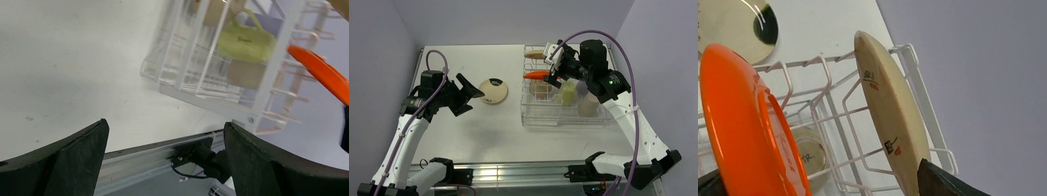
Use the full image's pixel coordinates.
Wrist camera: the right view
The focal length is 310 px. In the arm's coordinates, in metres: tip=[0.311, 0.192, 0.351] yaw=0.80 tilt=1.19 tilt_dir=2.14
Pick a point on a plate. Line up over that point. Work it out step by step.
Plate: at (754, 171)
Where the gripper would land: (798, 175)
Error right in the picture ≈ -0.035 m
Error up in the picture ≈ -0.004 m
Picture right, in the arm's axes = (cos(yaw), sin(yaw)) = (cos(0.80), sin(0.80)) = (0.697, 0.717)
Picture up, in the arm's axes = (-sin(yaw), cos(yaw)) = (-0.717, 0.697)
Move = error right × picture right + error up × picture up = -0.035 × (0.697, 0.717) + (-0.004) × (-0.717, 0.697) = (-0.022, -0.028) m
New position = tip + move = (0.311, 0.192) + (-0.022, -0.028) = (0.289, 0.164) m
Length of the move = √((-0.022)² + (-0.028)²) = 0.036 m
Lined up already (within 0.02 m)? 0.036 ≥ 0.02, so no
